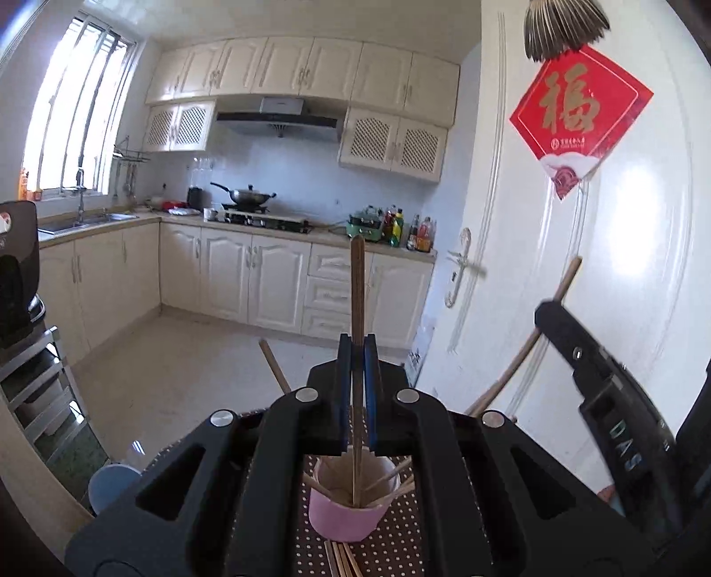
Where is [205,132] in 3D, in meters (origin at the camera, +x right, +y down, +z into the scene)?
(-0.949, -0.883, 1.395)

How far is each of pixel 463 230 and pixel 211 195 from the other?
1675 millimetres

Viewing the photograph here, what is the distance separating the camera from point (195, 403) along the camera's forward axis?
0.979m

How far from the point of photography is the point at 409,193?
5.885 ft

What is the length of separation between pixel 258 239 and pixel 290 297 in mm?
386

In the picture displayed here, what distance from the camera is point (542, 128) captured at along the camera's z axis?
421mm

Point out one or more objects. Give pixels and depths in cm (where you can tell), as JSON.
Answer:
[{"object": "dotted brown table mat", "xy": [400, 551]}, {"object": "blue bin", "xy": [111, 486]}, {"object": "red paper decoration", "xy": [578, 116]}, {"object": "pink cup", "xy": [349, 515]}, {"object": "white door", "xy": [600, 266]}, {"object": "wok", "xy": [249, 195], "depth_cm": 159.5}]

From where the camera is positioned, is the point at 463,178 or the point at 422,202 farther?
the point at 422,202

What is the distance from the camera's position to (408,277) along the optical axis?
5.199 feet

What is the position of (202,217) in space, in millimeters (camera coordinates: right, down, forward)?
(-973, -357, 1543)

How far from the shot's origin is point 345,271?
5.188ft

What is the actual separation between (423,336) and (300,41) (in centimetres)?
184.2

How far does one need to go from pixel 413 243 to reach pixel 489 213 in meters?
1.000

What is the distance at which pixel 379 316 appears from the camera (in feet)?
5.442

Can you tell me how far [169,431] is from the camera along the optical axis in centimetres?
77.7

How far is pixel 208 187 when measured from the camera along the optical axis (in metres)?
1.679

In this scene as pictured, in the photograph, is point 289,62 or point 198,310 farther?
point 198,310

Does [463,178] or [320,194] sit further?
[320,194]
